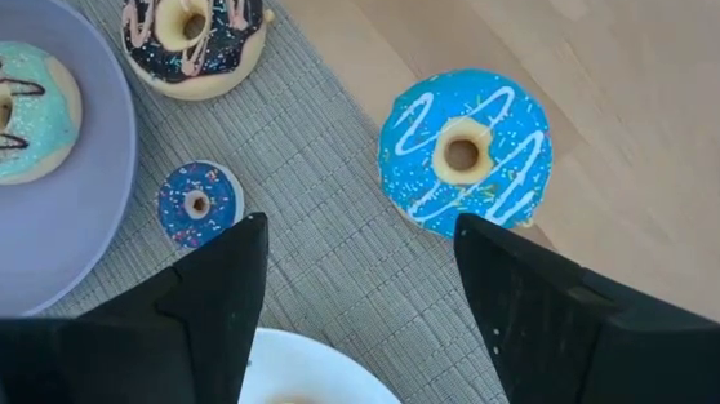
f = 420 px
Query: Turned upside down, would this picture show the big blue donut located at <465, 151> on the gripper's right?
Result: no
Query: If this image were a map with north pointing down, which of the dark chocolate donut located at <192, 23> or the big blue donut located at <465, 151> would lie further north?
Result: the big blue donut
Query: Moving the center of a region of interest from the dark chocolate donut located at <192, 23> over to the big blue donut located at <465, 151>, is the horizontal move to the left or right?
Result: right
Query: With y growing downward, would a filter keeping objects whose y is greater than the y of the dark chocolate donut located at <192, 23> keep the big blue donut located at <465, 151>?
Result: yes
Query: Is there more horizontal room between the dark chocolate donut located at <192, 23> and the left edge of the photo than between it and the right edge?
Result: no
